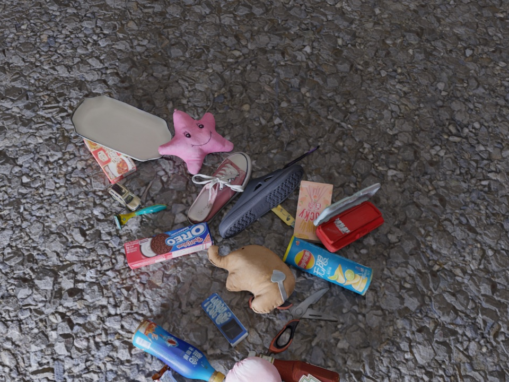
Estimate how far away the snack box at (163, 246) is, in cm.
118.0
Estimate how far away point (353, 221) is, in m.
1.15
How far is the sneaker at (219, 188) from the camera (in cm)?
123.9
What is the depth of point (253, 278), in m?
1.11
